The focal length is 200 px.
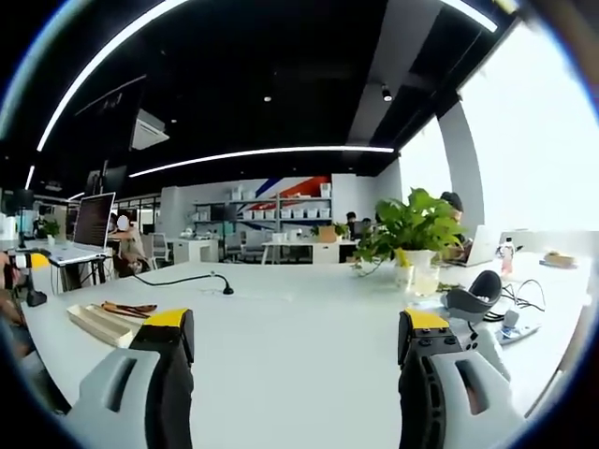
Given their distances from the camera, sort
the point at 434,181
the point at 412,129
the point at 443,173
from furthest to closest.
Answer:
the point at 412,129
the point at 434,181
the point at 443,173

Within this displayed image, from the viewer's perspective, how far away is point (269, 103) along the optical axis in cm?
268.3

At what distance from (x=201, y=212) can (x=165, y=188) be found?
1.523 metres

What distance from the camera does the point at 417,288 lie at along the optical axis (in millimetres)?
508

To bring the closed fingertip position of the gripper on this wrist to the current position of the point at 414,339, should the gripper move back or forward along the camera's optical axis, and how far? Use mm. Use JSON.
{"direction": "back", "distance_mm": 59}

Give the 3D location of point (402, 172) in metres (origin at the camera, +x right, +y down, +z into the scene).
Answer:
(2.292, -1.114, 3.736)

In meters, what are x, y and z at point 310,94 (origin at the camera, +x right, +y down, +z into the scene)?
(0.198, -1.952, 2.494)

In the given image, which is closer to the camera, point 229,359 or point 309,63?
point 229,359

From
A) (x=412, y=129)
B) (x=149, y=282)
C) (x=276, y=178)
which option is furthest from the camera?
(x=276, y=178)

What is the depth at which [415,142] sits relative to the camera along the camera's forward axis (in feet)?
10.094

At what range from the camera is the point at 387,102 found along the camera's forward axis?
2295mm

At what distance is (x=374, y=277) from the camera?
0.766 metres

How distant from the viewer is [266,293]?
616 mm

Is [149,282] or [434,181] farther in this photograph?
[434,181]

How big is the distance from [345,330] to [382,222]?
48.8 centimetres

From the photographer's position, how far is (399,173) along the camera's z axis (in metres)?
3.932

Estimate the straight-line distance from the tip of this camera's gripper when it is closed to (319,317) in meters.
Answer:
0.346

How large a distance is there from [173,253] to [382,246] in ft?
11.741

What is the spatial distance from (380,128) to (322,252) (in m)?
2.525

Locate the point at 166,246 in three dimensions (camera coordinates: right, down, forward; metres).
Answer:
(-2.435, 0.420, 3.074)

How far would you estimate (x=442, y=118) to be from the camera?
2002mm

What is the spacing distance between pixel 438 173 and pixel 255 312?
3269 mm

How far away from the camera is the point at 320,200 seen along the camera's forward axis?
17.202ft

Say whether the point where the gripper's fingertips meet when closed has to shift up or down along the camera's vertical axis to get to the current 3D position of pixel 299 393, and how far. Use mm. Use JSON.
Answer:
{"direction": "down", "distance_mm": 159}

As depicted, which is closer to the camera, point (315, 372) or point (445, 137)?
point (315, 372)

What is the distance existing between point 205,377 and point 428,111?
3631 mm

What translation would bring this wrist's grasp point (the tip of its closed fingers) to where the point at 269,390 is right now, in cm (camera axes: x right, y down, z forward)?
(-4.7, 15.9, 5.7)
